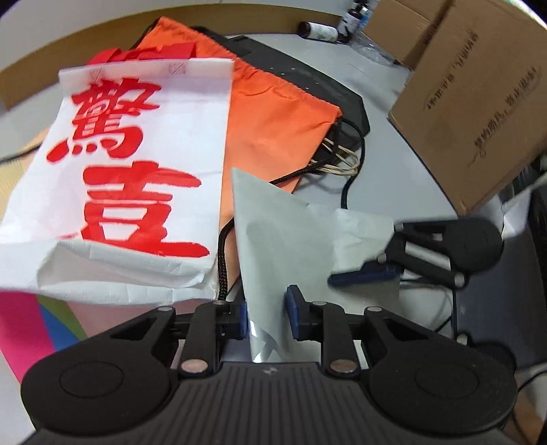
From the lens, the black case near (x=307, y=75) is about 13.9 in away.
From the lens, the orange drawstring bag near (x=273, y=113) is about 10.9 in away.
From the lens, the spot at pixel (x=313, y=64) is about 18.8 in away.
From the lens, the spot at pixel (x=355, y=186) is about 11.5 in away.
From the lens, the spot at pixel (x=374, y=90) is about 19.1 in away.
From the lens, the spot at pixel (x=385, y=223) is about 10.3 in away.
